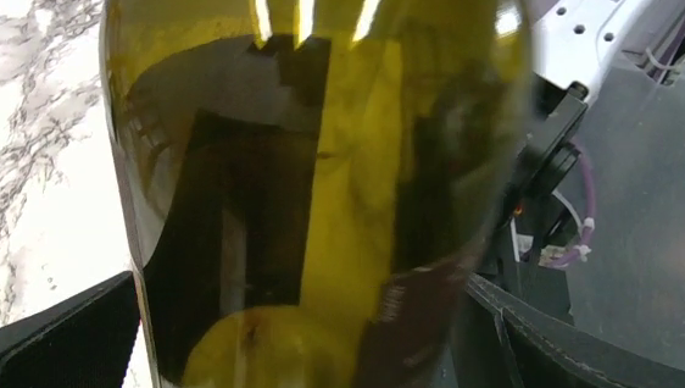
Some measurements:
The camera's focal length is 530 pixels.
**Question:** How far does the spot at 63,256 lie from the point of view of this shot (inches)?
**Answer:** 14.9 in

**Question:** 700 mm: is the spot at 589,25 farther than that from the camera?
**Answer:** no

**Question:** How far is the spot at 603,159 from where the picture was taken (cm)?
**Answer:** 54.5 cm

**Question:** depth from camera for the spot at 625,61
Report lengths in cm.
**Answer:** 66.3 cm

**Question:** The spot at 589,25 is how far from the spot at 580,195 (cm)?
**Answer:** 20.2 cm

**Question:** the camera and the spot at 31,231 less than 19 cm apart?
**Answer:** no

